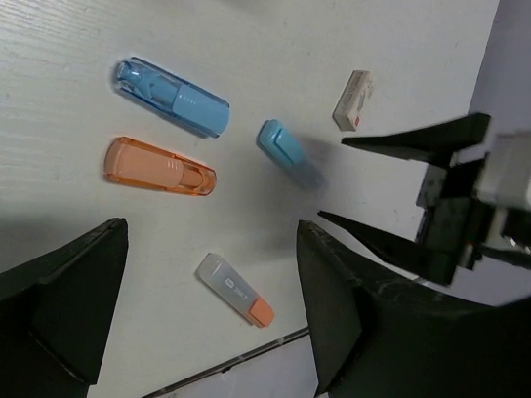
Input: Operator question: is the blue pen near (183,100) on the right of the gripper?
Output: no
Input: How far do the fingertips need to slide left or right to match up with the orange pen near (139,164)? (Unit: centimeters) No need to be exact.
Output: Just about 5 centimeters to the left.
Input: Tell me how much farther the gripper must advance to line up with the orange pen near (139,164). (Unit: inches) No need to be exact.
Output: I'd say 3 inches.
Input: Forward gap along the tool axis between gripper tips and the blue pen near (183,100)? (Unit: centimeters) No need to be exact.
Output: About 11 centimeters.
